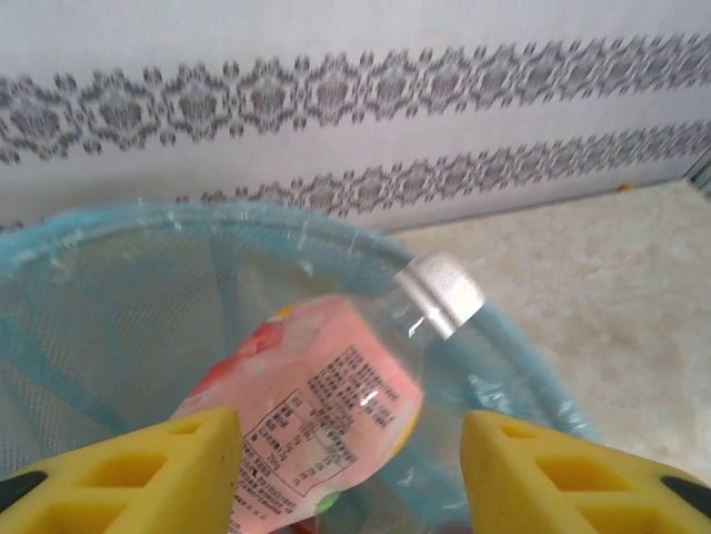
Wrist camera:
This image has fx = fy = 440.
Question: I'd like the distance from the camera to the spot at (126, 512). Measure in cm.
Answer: The depth is 6 centimetres.

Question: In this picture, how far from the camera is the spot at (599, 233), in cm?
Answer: 63 centimetres, roughly.

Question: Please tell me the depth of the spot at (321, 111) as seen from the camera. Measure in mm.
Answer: I'd estimate 412 millimetres.

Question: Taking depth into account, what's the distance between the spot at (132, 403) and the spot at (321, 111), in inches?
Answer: 12 inches

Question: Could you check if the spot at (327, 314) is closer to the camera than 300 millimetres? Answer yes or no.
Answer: yes

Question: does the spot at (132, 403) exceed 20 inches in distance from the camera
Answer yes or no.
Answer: no

